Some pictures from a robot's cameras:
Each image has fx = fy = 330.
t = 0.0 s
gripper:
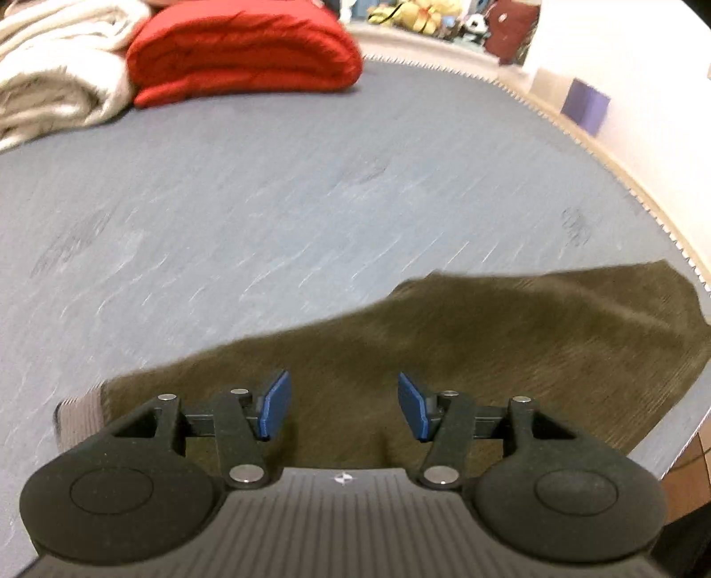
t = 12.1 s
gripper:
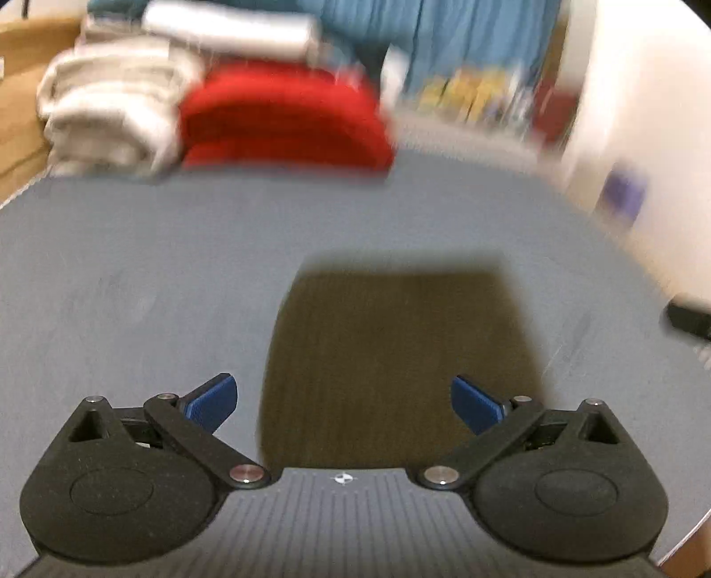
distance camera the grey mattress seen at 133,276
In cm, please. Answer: Roughly 44.3 centimeters.
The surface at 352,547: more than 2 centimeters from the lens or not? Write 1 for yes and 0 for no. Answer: 1
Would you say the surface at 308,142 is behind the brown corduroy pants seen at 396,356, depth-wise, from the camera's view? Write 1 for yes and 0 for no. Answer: 1
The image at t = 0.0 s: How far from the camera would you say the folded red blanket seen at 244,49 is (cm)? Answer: Roughly 55.2 centimeters.
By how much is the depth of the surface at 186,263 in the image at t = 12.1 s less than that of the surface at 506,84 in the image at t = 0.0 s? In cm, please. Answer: 69.5 centimeters.
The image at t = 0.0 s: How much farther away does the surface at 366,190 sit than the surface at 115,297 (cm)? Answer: Roughly 15.9 centimeters.
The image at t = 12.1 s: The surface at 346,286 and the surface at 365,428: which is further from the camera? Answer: The surface at 346,286.
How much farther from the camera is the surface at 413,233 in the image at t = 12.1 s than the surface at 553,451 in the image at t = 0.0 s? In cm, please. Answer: 58.1 centimeters.
